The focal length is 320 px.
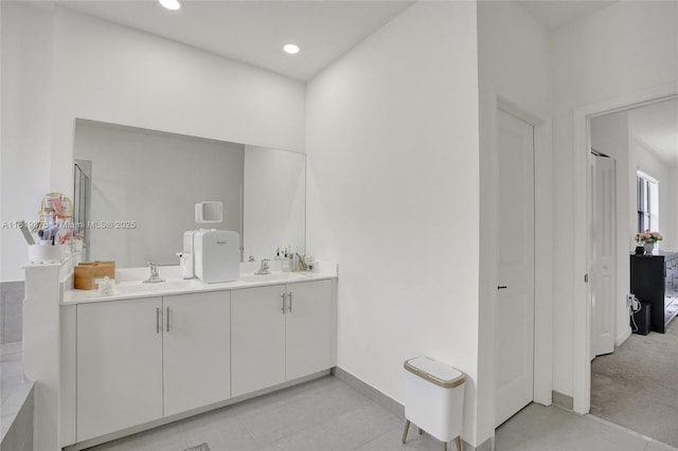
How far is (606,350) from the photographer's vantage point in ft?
11.3

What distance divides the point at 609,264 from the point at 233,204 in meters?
4.09

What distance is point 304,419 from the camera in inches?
89.4

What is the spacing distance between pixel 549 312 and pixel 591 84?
170 centimetres

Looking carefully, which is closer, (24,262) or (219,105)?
(24,262)

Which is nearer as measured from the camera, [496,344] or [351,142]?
[496,344]

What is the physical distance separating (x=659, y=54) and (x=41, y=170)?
167 inches

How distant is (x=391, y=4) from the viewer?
7.53 ft

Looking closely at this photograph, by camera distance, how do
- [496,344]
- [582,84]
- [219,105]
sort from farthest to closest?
[219,105] > [582,84] > [496,344]

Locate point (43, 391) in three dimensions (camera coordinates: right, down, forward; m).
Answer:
(-1.60, 0.90, 1.74)

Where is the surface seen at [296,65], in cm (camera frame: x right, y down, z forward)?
(-42, -156, 311)

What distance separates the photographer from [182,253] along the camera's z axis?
265cm

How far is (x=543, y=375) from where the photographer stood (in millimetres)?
2438

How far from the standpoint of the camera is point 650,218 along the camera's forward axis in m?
6.45

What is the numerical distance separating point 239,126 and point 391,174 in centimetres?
156

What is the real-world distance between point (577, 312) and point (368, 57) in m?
2.56

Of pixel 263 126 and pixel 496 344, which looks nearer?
pixel 496 344

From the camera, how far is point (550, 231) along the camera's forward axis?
95.9 inches

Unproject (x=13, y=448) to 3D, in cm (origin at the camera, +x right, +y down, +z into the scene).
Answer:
(-140, 96, 138)

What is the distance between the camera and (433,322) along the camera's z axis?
2.11 metres

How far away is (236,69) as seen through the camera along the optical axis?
302 centimetres

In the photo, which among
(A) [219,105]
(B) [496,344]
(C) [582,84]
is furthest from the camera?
(A) [219,105]

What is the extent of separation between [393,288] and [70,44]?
2.94 m
